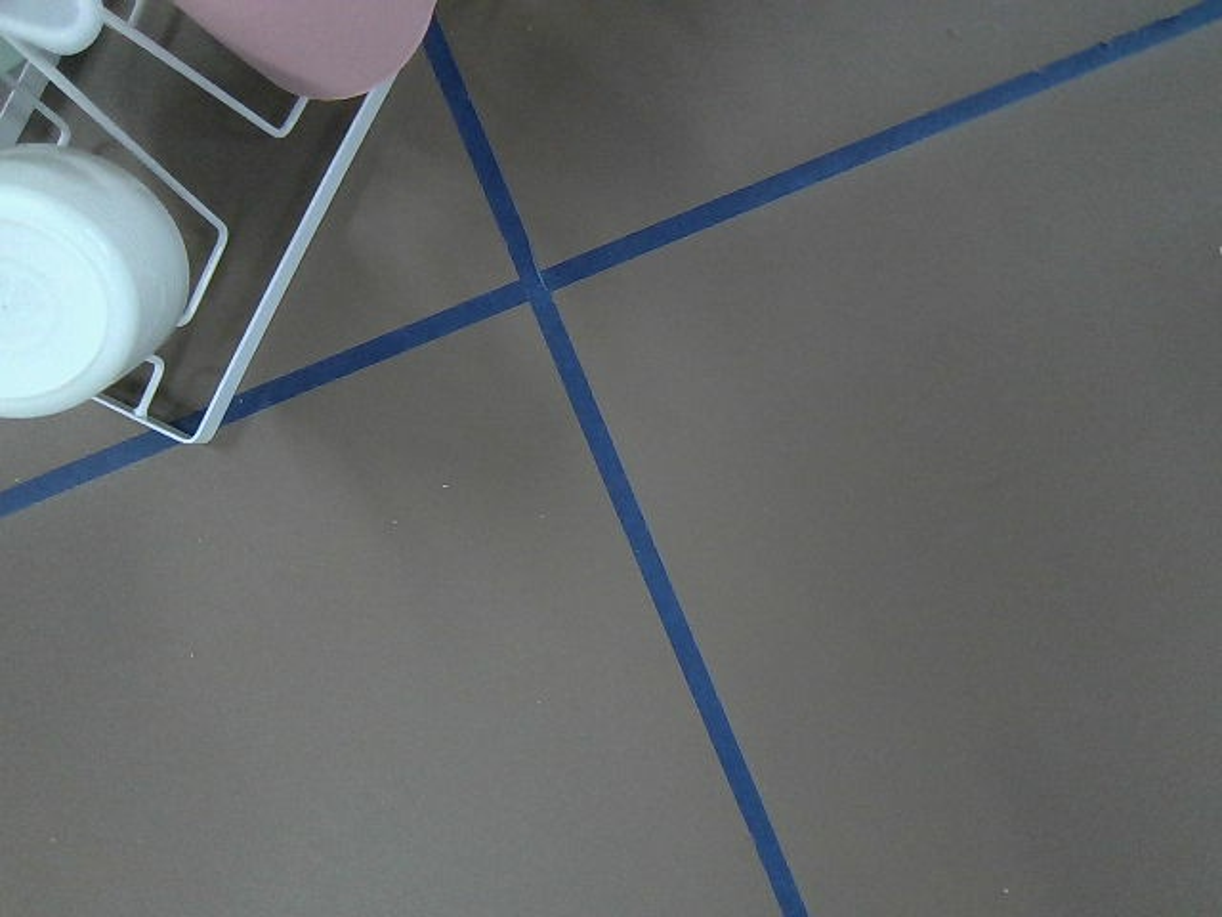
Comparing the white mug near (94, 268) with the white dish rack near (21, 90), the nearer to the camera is the white mug.
